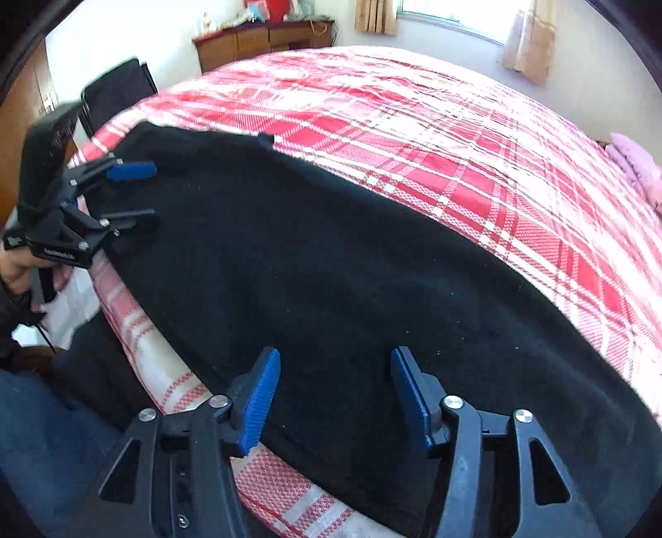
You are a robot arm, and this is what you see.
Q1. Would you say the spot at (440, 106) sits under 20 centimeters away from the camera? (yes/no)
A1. no

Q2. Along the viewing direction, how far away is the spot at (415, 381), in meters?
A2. 0.085 meters

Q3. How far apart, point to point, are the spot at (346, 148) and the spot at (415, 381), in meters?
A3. 0.209 meters

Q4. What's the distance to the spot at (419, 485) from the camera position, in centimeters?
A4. 8.3 centimeters

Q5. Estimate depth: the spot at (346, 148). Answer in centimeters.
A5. 21.4 centimeters

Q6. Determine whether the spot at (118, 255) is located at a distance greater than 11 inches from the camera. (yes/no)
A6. no

